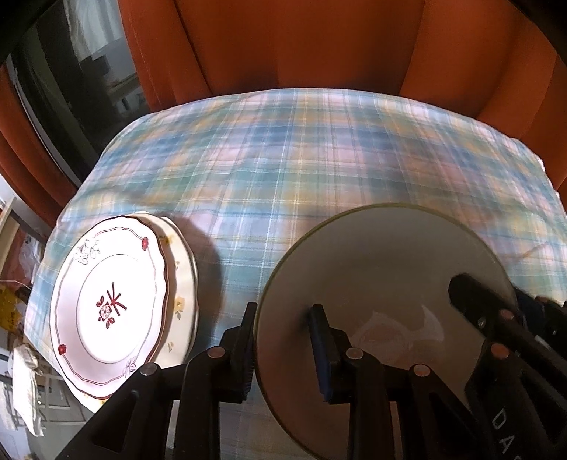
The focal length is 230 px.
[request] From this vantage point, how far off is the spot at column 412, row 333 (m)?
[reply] 0.115 metres.
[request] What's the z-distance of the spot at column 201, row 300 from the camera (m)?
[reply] 0.192 metres.
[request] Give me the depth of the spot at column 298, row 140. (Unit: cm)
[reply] 31.7 centimetres.
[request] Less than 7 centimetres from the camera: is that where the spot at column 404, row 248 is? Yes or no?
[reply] No.
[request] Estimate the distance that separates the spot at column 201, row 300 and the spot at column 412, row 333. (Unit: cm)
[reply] 17.5 centimetres.
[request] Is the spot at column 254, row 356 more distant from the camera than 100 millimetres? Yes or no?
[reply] No.
